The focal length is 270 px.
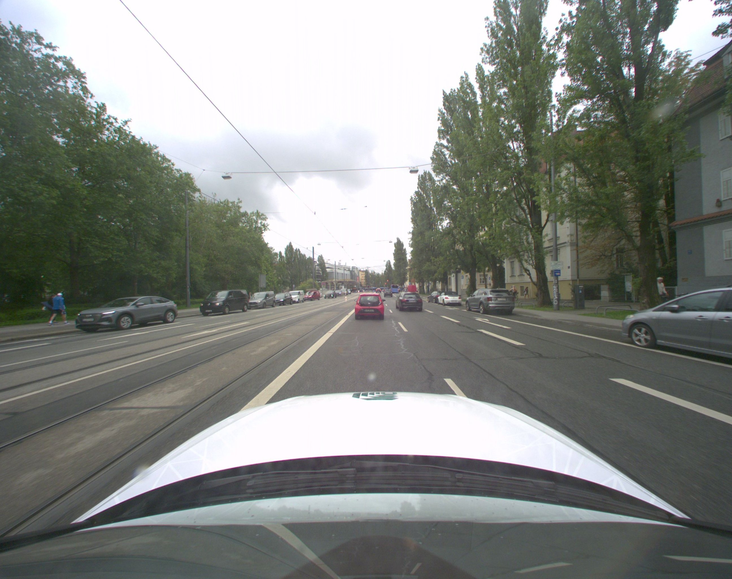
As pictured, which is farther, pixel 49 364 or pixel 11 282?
pixel 11 282

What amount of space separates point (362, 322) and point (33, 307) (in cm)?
2574

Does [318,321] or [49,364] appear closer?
[49,364]

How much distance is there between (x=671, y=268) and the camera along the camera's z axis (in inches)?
856

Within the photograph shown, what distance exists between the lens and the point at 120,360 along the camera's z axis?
642 centimetres

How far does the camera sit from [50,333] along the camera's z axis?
12459 mm

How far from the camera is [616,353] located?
6488 millimetres

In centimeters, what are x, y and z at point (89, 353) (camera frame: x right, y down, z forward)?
(-756, 174, 737)

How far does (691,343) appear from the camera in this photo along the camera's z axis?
20.2 feet

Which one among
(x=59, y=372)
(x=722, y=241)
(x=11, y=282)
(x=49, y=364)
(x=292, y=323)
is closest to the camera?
(x=59, y=372)

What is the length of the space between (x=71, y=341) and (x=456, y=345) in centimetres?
1354

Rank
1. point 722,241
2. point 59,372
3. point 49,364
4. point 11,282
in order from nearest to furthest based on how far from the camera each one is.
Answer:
point 59,372 → point 49,364 → point 722,241 → point 11,282

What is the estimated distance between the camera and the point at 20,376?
526 centimetres

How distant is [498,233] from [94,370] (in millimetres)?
24195

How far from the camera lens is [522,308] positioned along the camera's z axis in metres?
20.9

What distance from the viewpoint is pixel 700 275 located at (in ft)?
54.8

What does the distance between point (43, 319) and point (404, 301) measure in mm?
23134

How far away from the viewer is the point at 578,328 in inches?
423

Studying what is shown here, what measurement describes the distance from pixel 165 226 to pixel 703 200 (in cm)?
4057

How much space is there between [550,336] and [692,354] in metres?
3.11

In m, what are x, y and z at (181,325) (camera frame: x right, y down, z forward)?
(-9.65, 1.90, 13.94)

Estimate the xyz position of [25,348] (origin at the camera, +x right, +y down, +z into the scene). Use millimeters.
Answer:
(-10974, 1894, 8691)

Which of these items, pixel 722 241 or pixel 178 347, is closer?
pixel 178 347
